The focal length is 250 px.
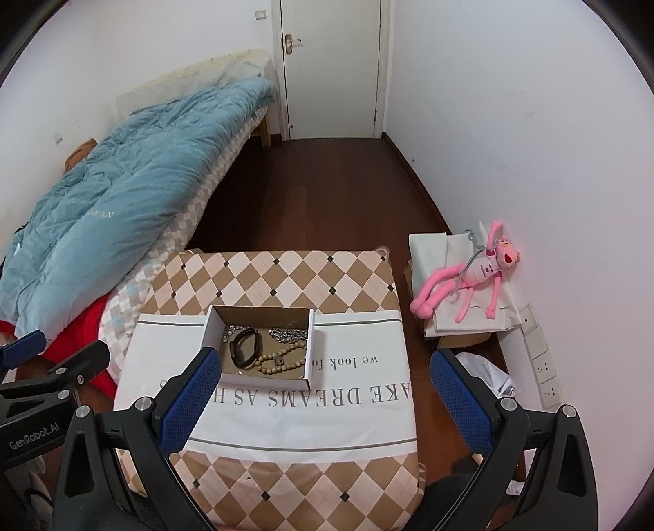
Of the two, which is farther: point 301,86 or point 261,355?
point 301,86

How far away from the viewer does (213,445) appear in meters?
0.321

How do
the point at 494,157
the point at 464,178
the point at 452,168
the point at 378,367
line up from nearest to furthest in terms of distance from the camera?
1. the point at 378,367
2. the point at 494,157
3. the point at 464,178
4. the point at 452,168

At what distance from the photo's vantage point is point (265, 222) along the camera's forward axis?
1.350 meters

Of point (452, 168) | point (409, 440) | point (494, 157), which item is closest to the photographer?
point (409, 440)

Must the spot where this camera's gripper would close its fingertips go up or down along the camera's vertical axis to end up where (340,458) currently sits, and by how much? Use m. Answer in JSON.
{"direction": "down", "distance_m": 0.243}

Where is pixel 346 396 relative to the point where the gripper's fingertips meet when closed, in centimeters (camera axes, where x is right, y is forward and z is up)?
(3.4, 25.3, -15.8)

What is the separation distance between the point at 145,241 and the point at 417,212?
4.540 feet

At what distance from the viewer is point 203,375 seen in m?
0.091

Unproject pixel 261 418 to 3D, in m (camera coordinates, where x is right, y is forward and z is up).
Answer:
(-0.103, 0.357, -0.229)

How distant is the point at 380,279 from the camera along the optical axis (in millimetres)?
530

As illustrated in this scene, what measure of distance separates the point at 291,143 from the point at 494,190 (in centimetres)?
184.4

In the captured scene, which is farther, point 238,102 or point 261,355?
point 238,102

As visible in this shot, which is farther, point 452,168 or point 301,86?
point 301,86

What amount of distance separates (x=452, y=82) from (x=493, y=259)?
88.0 centimetres

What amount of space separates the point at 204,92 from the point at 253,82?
39.5 centimetres

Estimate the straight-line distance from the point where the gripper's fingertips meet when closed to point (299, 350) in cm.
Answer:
32.0

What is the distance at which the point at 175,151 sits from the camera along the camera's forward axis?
65.8cm

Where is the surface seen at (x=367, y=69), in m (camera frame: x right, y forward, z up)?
(0.356, 1.548, 1.740)

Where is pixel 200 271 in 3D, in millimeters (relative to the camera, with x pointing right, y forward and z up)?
(-297, 551, 17)

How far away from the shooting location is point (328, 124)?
1.999m

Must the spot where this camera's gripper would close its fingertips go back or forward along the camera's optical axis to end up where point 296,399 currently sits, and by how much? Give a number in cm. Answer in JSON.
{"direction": "forward", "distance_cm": 25.0}

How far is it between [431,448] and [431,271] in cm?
63.1

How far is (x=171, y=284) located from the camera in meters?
0.526

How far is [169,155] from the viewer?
63.6 centimetres

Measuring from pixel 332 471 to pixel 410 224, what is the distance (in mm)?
1293

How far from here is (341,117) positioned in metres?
1.940
